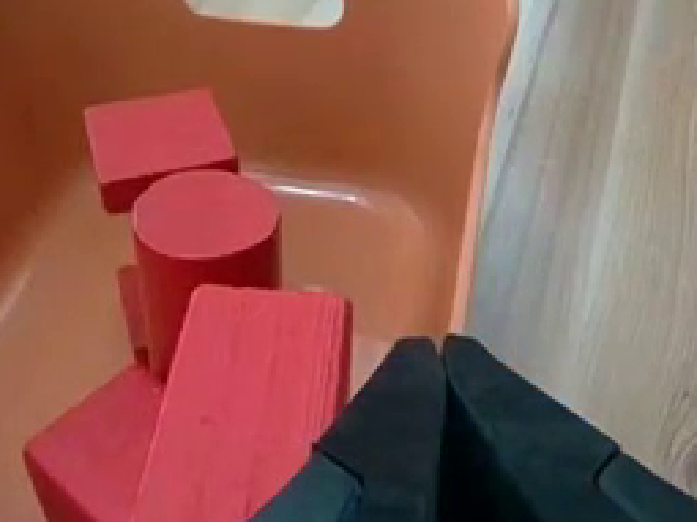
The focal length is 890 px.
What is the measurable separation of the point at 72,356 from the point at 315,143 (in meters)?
0.101

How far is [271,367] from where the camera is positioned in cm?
14.5

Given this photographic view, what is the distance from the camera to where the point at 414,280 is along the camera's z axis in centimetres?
24.2

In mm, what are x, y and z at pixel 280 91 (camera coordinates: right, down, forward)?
(-21, -52, 271)

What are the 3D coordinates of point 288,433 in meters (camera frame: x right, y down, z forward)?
(-0.009, 0.026, 0.136)

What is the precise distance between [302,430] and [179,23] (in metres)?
0.165

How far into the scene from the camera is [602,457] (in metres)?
0.073

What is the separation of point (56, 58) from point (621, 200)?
0.175 metres

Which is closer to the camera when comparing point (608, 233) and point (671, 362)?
point (671, 362)

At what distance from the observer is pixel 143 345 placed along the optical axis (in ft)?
0.700

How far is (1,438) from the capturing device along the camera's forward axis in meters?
0.205

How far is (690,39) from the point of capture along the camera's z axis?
33.7 centimetres

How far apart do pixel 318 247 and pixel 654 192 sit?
10.6 cm

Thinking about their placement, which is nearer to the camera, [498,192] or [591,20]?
[498,192]

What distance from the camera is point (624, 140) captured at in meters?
0.291

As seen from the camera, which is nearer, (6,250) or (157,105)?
(157,105)

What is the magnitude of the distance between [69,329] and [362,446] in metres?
0.169

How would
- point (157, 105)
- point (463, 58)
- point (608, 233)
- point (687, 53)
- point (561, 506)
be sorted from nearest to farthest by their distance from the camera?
point (561, 506) < point (157, 105) < point (463, 58) < point (608, 233) < point (687, 53)

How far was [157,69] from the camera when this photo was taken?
27.2 cm

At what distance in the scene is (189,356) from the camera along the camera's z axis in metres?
0.147

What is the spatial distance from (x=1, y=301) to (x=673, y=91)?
233mm

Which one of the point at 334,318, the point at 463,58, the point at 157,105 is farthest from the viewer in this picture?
the point at 463,58

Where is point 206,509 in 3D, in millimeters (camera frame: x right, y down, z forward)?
(-20, 36, 128)
